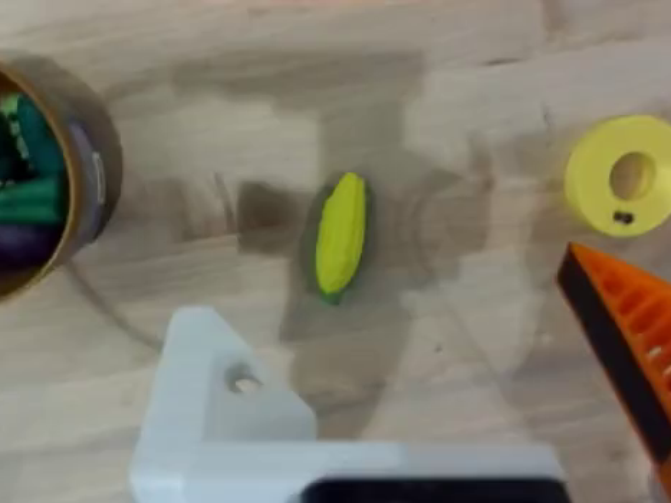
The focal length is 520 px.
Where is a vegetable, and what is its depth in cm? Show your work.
Pixel: (339, 234)
Endpoints: (331, 304), (351, 173)
Span in pixels = √((351 − 331)² + (304 − 173)²) = 133 px
Physical span ≈ 10.0 cm
Distance = focal length × physical span / span in pixels = 520 × 10.0 / 133 = 39.1 cm
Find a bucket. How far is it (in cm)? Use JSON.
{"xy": [86, 158], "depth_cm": 32.0}
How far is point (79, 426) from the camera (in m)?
0.401
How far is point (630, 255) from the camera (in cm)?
42.2
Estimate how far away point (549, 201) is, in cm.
41.1
